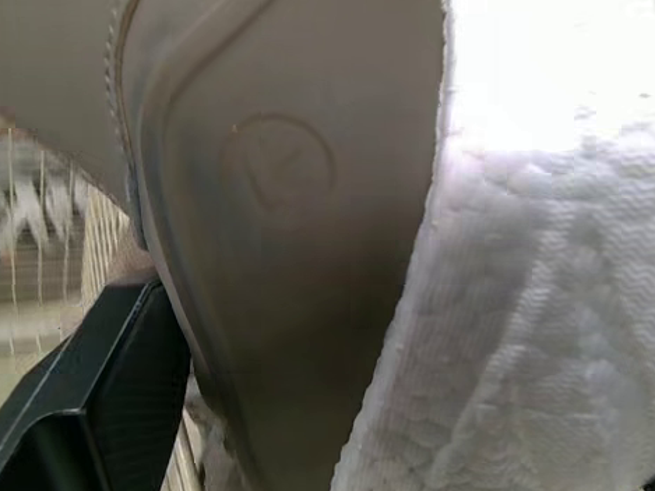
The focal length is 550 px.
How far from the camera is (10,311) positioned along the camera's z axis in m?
0.330

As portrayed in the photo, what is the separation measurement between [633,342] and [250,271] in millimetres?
46

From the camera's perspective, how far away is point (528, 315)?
56mm

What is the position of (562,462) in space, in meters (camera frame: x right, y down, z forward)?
(0.028, 0.026, 0.063)

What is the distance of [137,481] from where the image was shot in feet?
0.228

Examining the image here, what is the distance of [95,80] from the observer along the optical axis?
0.077 m

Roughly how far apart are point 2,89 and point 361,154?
0.062 m

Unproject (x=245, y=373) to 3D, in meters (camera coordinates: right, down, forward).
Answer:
(-0.012, 0.018, 0.077)

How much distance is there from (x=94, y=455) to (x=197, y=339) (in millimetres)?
21

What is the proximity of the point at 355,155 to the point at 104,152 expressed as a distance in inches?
1.56

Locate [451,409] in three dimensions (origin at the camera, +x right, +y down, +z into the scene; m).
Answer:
(0.014, 0.019, 0.061)

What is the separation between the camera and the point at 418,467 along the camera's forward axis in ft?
0.216

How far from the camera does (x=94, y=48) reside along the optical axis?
0.076 metres

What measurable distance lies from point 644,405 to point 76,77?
0.282 feet

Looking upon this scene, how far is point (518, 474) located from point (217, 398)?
4.4 cm

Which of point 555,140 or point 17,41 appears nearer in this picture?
point 555,140

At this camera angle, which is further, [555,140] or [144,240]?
[144,240]

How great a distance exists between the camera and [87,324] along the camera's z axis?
0.072m

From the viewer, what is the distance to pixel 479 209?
54 millimetres

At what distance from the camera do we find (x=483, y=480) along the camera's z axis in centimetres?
6.5
